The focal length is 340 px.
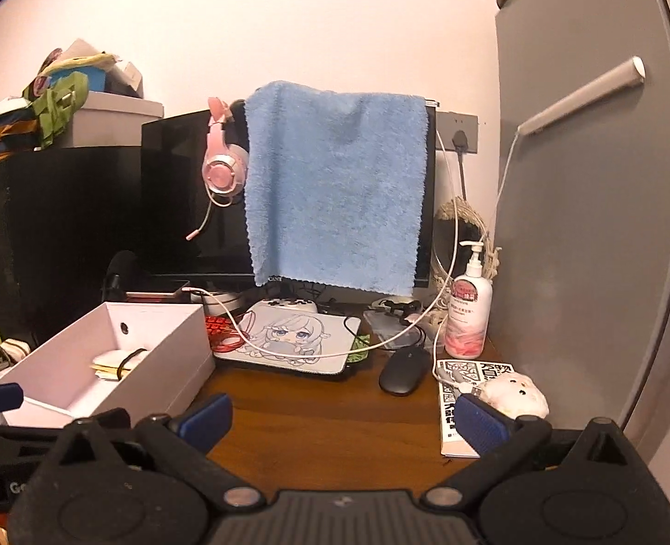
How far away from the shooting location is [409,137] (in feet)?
1.92

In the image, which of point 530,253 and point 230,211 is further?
point 230,211

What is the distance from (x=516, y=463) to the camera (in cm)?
6.0

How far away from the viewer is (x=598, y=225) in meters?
0.28

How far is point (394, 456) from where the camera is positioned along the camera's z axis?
0.35m

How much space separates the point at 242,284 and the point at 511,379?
547 mm

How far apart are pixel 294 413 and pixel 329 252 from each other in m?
0.32

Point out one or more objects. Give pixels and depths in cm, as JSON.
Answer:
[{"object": "box", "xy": [171, 363], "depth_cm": 40.0}, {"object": "grey cabinet", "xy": [592, 237], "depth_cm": 29.8}, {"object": "banded bag", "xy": [115, 363], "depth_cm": 47.5}]

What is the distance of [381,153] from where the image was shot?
59.6 cm

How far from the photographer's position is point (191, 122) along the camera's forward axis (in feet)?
2.02

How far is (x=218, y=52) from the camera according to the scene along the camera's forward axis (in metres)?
0.70

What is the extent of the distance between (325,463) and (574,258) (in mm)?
379

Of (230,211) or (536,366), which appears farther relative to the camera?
(230,211)

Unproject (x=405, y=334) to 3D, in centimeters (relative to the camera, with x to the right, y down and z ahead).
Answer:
(12.4, 10.9, 59.1)

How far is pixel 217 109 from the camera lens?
546 mm

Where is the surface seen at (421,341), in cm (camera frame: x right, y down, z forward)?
(14.9, 11.6, 56.9)

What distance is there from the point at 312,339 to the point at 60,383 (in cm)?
43.3

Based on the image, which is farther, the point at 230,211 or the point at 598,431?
the point at 230,211
